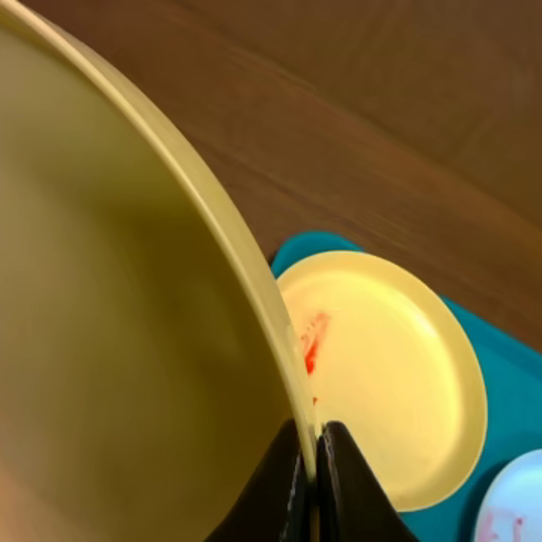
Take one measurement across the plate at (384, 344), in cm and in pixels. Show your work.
Real span: about 18.2 cm
Edges: (359, 254), (428, 505)
Span in pixels = sqrt((428 - 359)^2 + (505 - 254)^2) = 260 px
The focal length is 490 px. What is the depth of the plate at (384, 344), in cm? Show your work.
Depth = focal length * real span / span in pixels = 490 * 18.2 / 260 = 34.3 cm
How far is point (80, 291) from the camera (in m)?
0.120
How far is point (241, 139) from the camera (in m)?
0.429
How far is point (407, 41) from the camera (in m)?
0.472
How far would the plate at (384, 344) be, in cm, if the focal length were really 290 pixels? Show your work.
Depth = focal length * real span / span in pixels = 290 * 18.2 / 260 = 20.3 cm
